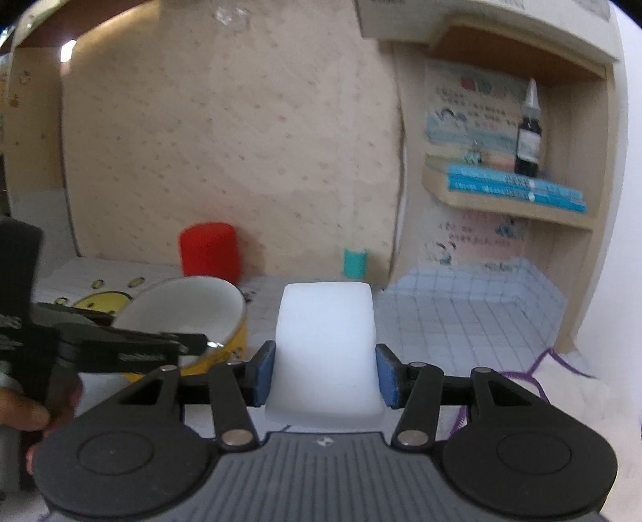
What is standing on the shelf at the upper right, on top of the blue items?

A small dark bottle with a pointed clear cap

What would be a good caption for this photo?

A black gripper grasps a white block near a small wooden shelf.

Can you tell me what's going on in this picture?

A black gripper holds a white block over a tiled-pattern surface, with a yellow and white bowl, a red object and a small wooden shelf behind it.

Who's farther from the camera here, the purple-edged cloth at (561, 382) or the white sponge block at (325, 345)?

The purple-edged cloth

